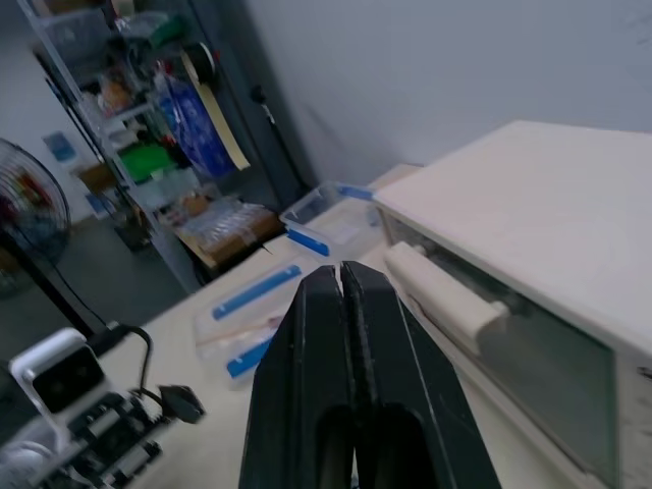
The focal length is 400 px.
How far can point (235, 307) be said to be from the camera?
0.636m

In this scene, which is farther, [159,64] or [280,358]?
[159,64]

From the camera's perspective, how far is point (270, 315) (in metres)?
0.608

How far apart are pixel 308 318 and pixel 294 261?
2.123 ft

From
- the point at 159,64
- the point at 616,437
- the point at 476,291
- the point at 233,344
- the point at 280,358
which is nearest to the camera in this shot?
the point at 280,358

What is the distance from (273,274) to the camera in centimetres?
66.0

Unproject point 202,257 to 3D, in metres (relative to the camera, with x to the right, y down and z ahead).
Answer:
(-0.360, 0.047, 1.226)

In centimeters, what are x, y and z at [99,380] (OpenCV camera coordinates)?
(-16.7, 10.5, 30.1)

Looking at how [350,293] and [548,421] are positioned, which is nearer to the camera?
[350,293]

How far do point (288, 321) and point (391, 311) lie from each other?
1.9cm

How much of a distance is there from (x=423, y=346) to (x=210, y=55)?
1060mm

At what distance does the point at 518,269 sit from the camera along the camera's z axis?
0.243 metres

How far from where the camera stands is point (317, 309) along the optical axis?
0.241ft

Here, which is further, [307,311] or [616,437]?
[616,437]

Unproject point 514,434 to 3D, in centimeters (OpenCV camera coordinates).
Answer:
(17.0, 16.9, 34.7)

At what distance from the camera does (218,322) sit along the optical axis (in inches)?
25.12

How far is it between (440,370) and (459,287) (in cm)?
23.5

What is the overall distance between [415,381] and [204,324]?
0.646 m

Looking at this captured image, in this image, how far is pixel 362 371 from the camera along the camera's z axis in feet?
0.216

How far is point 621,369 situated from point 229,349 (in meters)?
0.489

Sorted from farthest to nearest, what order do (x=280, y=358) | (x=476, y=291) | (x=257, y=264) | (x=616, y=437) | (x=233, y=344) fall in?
(x=257, y=264) → (x=233, y=344) → (x=476, y=291) → (x=616, y=437) → (x=280, y=358)

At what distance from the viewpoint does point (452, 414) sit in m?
0.059

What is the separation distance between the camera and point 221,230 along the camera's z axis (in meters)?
1.285
